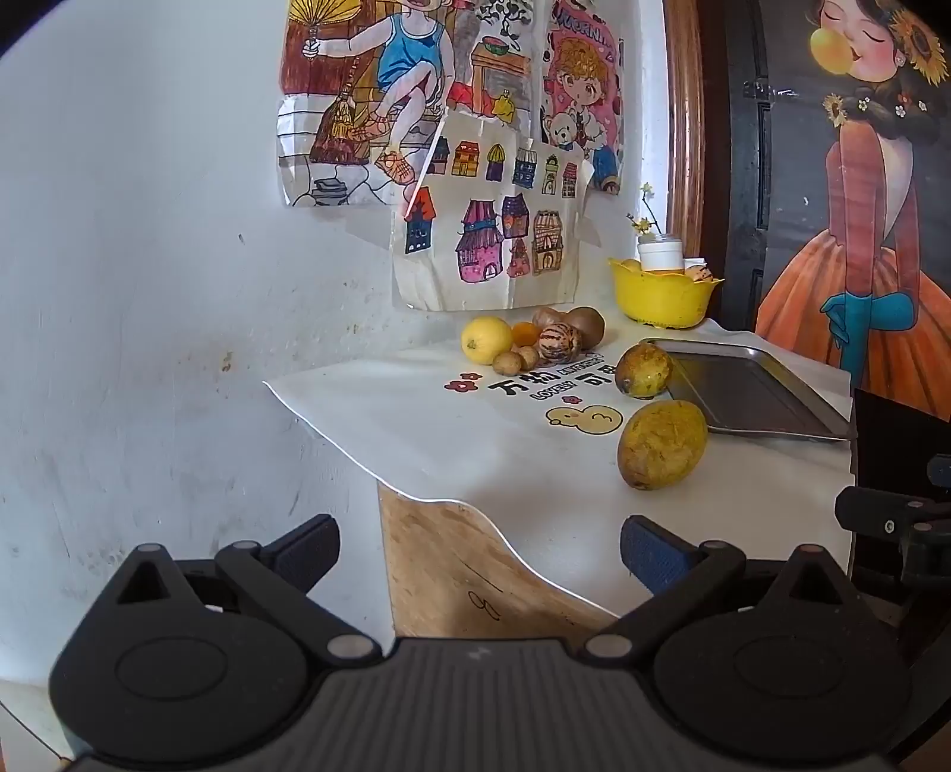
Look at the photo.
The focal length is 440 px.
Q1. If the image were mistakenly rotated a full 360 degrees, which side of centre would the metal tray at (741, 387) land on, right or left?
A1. right

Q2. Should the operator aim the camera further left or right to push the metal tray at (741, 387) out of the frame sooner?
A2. left

